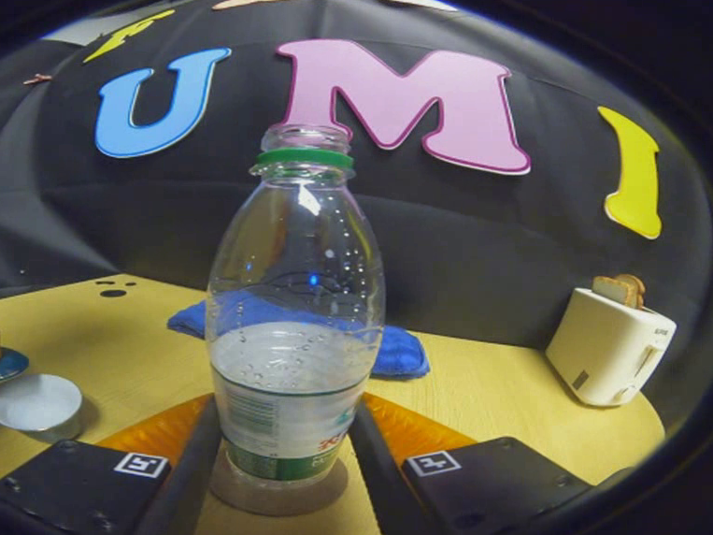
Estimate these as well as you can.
**Question:** Please tell me whether the spot at (128, 183) or the spot at (87, 456) is farther from the camera.
**Answer:** The spot at (128, 183).

**Question:** Relative to the camera, is the spot at (204, 254) farther off than the spot at (483, 381)? True or false?
**Answer:** True.

**Question:** Give me the range from the camera to the spot at (182, 171).
**Answer:** 44.8 cm.

**Question:** The spot at (58, 230) — depth?
**Answer:** 37.2 cm.

**Question:** Give me the direct distance from the spot at (182, 171) to the spot at (483, 381).
**Answer:** 62.3 cm.

